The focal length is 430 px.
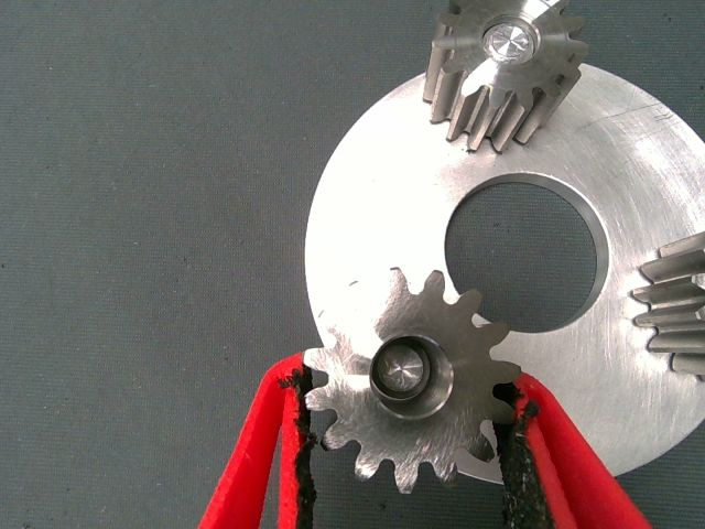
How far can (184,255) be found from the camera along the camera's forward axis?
139 millimetres

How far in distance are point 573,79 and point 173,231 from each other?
0.126 m

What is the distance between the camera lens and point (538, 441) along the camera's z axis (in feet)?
0.243

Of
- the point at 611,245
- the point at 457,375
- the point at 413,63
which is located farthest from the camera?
the point at 413,63

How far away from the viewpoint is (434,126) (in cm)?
13.6

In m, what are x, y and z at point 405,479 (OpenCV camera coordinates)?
(0.008, 0.038, 0.076)

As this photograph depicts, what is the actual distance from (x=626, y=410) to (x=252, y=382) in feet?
0.359

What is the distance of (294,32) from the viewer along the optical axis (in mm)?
152

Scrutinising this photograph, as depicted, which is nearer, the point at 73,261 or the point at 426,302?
the point at 426,302

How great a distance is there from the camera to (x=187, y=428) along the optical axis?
0.130 meters

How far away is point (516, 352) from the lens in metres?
0.124

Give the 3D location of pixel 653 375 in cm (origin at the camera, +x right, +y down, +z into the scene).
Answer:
(8.4, 3.0, 12.1)

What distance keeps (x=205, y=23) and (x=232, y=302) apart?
10.2 cm

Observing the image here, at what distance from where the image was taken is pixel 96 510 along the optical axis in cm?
12.6

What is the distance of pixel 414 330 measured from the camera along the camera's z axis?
81mm

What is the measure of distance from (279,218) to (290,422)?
0.079 m

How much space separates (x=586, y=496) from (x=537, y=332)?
0.069 meters

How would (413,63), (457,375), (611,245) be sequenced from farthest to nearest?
1. (413,63)
2. (611,245)
3. (457,375)

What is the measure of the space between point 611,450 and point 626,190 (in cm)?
7.7

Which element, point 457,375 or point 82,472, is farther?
point 82,472

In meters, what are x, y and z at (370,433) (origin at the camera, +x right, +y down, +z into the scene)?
(0.002, 0.030, 0.078)

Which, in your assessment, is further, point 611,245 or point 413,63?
point 413,63

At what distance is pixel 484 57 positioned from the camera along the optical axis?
111 millimetres
